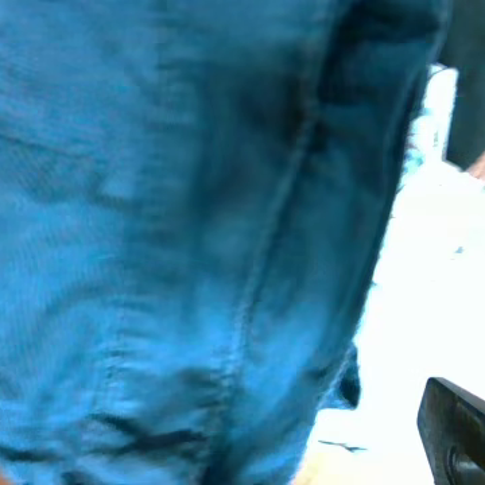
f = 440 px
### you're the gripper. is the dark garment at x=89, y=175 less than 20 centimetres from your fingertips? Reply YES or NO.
YES.

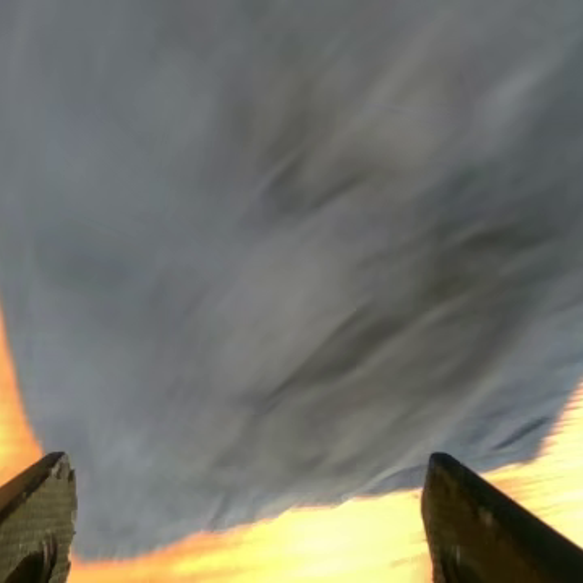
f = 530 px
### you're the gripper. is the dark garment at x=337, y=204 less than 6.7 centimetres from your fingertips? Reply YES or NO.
NO.

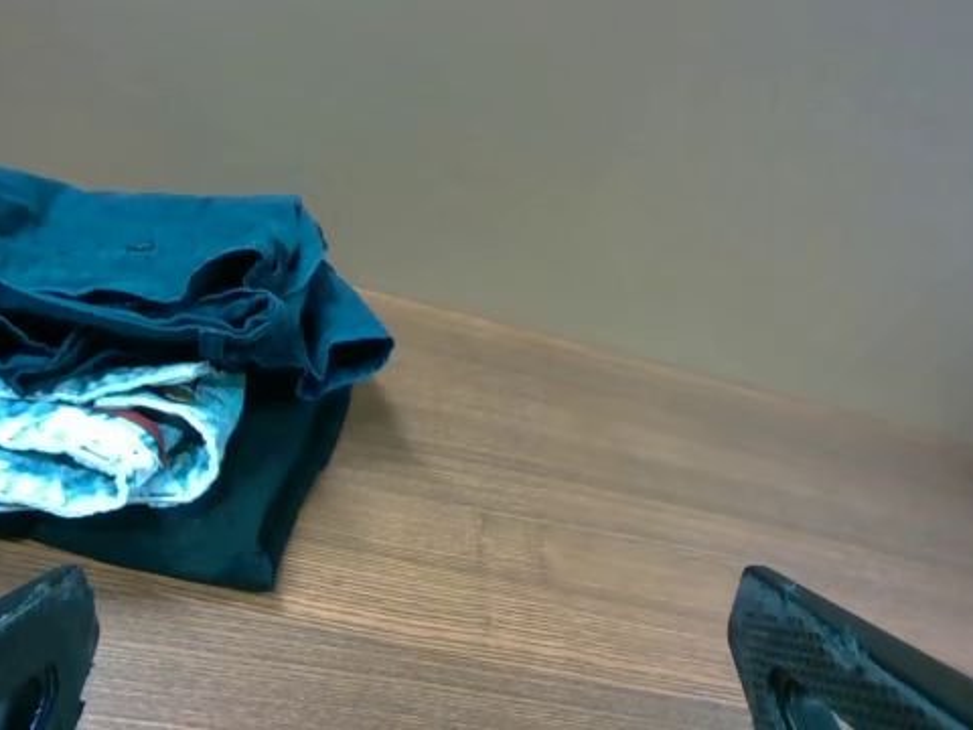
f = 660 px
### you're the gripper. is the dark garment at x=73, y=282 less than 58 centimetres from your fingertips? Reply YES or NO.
YES.

